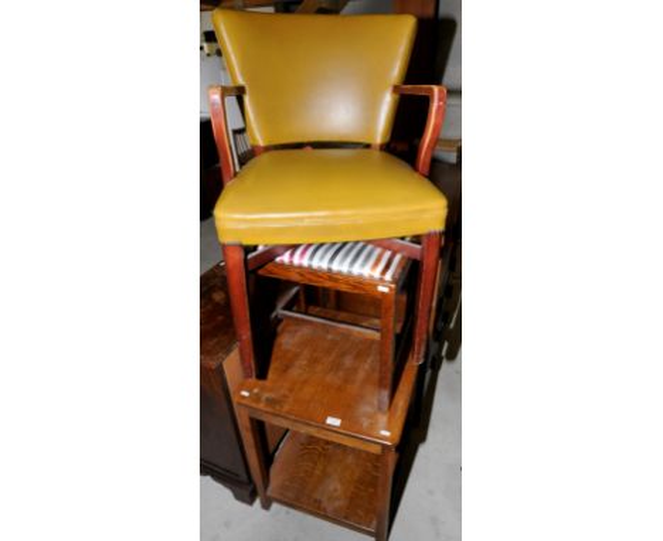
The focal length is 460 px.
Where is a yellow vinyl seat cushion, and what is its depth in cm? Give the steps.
Location: (327, 200)
Edge pixels: (217, 203), (444, 197)
Size in the image = sqrt((444 - 217)^2 + (203 - 197)^2) = 227 px
Actual size: about 48.1 cm
Depth = focal length * actual size / size in the image = 460 * 48.1 / 227 = 97.5 cm
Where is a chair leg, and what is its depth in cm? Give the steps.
Location: (240, 305)
Edge pixels: (230, 244), (250, 377)
Size in the image = sqrt((250 - 230)^2 + (377 - 244)^2) = 134 px
Actual size: about 31.1 cm
Depth = focal length * actual size / size in the image = 460 * 31.1 / 134 = 106.8 cm
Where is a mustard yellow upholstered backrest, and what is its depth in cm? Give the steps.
Location: (316, 74)
Edge pixels: (227, 64), (401, 81)
Size in the image = sqrt((401 - 227)^2 + (81 - 64)^2) = 175 px
Actual size: about 49.4 cm
Depth = focal length * actual size / size in the image = 460 * 49.4 / 175 = 129.9 cm
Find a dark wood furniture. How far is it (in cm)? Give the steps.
Location: (220, 390)
Edge pixels: (208, 271), (240, 500)
Size in the image = sqrt((240 - 208)^2 + (500 - 271)^2) = 231 px
Actual size: about 66.4 cm
Depth = focal length * actual size / size in the image = 460 * 66.4 / 231 = 132.2 cm
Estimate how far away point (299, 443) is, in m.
1.55
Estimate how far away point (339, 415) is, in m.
1.17
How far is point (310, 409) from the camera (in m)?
1.19
